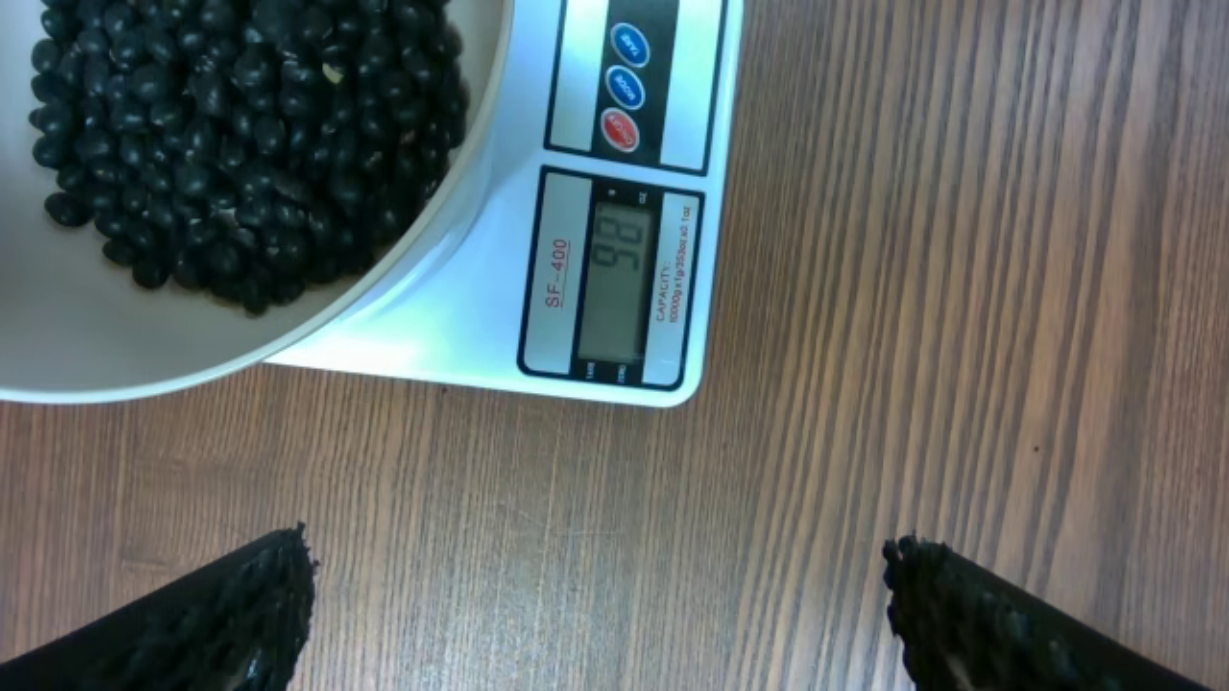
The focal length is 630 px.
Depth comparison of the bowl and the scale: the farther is the scale.
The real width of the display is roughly 2 cm.
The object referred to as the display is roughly 5 cm long.
